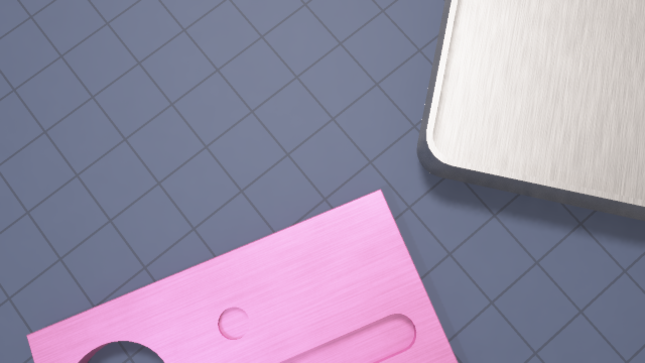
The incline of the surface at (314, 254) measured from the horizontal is 0 deg.
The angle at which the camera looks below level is 79 deg.
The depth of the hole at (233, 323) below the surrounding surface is 0.3cm.
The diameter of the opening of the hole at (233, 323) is 1.6cm.
